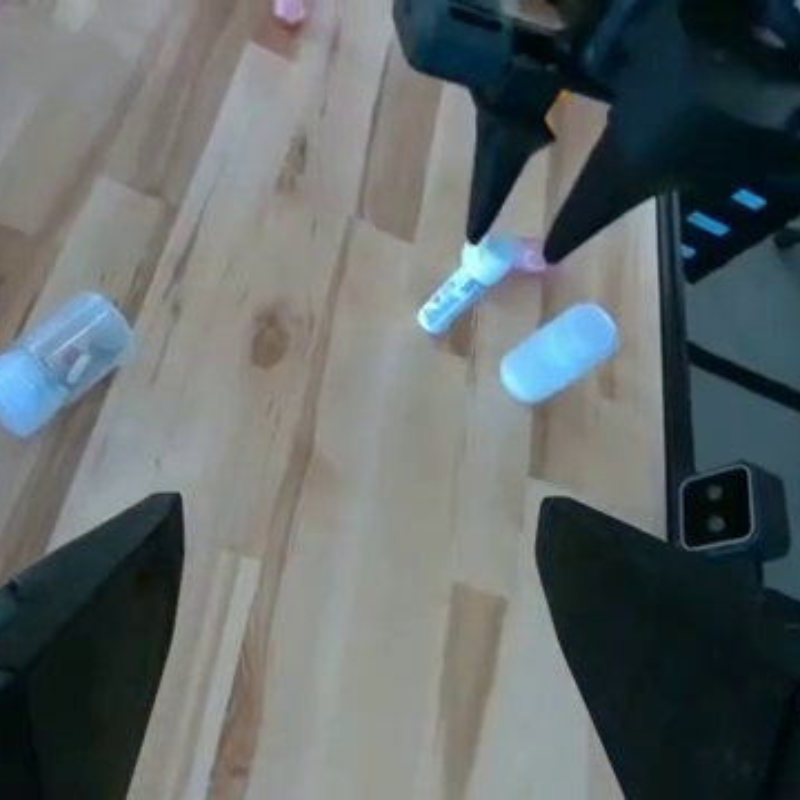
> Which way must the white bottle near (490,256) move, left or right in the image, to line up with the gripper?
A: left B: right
A
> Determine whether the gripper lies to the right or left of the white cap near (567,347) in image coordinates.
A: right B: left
B
